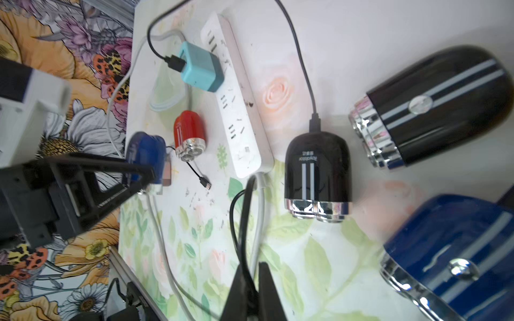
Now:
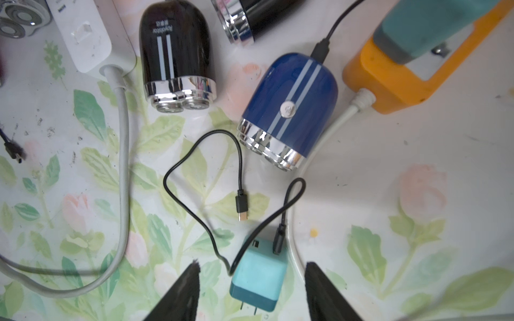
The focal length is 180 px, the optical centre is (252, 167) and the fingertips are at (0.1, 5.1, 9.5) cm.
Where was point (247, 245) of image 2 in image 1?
out of view
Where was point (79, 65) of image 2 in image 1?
[237, 172]
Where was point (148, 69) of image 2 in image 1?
[292, 188]
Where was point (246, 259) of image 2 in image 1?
out of view
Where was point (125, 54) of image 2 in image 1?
[268, 162]
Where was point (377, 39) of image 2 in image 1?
out of view
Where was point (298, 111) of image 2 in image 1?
[482, 277]
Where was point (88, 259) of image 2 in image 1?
[218, 305]
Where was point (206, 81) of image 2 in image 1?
[344, 205]
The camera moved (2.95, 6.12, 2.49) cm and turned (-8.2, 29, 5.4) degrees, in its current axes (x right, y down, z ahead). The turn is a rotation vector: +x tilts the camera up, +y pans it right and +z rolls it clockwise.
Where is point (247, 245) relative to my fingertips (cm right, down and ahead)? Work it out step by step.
Same point in image 1: out of view, so can't triangulate
Depth ≈ 15.4 cm
Right of the camera ≈ -0.4 cm
Down from the camera ≈ 6.2 cm
Offset = (right, down, depth) - fingertips = (-0.4, 6.2, 15.4) - (0.1, 5.1, 9.5) = (-0.5, 1.1, 5.9) cm
If I closed now, would that point be between the fingertips? no
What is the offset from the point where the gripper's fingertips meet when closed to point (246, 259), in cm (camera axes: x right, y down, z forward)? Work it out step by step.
Same point in image 1: out of view, so can't triangulate
Depth ≈ 14.7 cm
Right of the camera ≈ -0.4 cm
Down from the camera ≈ 7.0 cm
Offset = (right, down, depth) - fingertips = (-0.4, 7.0, 14.7) - (0.1, 5.1, 9.5) = (-0.5, 1.9, 5.2) cm
If I closed now, would that point be between the fingertips? no
